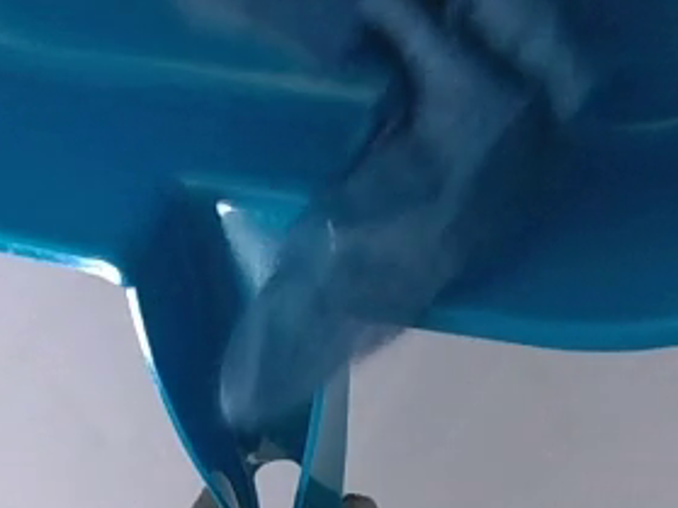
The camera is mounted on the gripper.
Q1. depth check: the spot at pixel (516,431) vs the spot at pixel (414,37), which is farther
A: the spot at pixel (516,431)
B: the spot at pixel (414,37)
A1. A

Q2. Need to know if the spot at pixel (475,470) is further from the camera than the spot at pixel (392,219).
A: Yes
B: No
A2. A

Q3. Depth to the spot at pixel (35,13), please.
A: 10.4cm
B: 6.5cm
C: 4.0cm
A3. A

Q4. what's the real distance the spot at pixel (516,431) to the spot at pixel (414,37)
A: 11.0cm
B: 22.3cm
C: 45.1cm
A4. A

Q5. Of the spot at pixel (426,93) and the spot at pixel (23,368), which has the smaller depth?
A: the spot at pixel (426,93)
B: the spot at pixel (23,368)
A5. A

